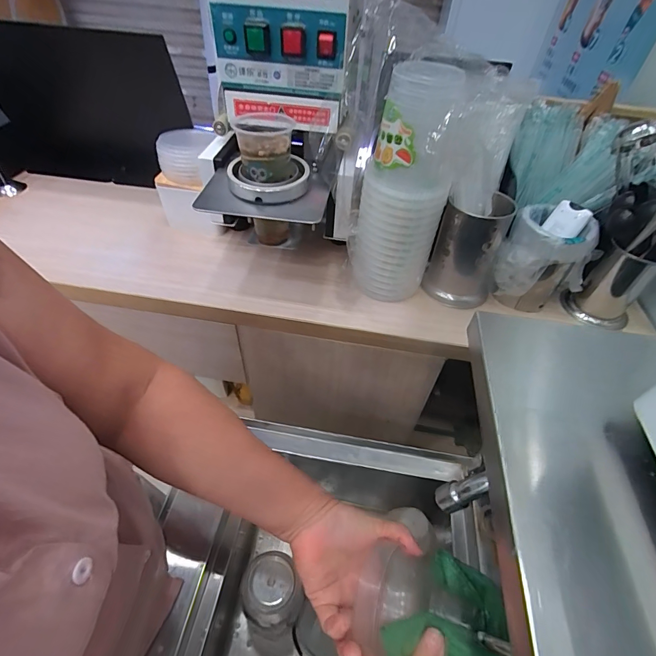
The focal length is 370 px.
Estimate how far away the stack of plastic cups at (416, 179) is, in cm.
54.4
